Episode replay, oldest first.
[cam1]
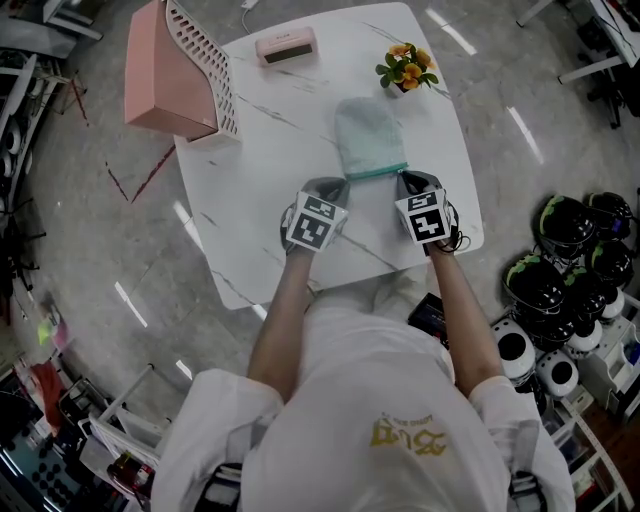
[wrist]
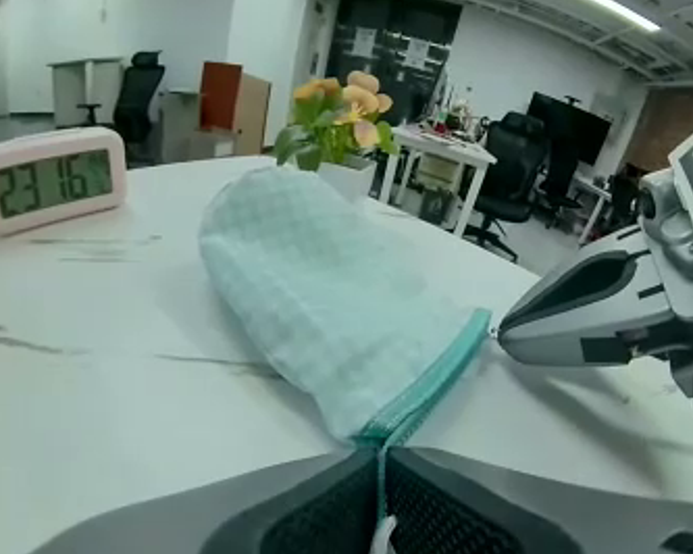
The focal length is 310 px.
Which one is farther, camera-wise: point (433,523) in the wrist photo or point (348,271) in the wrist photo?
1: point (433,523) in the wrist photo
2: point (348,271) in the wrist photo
2

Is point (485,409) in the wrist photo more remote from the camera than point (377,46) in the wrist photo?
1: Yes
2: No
2

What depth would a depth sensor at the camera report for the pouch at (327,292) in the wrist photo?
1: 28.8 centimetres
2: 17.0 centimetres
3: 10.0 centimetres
2

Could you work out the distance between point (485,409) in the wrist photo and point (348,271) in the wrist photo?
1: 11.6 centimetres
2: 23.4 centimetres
1

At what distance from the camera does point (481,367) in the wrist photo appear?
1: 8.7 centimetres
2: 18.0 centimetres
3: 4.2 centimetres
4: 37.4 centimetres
2

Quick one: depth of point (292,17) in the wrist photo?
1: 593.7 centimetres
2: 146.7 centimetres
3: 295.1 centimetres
3

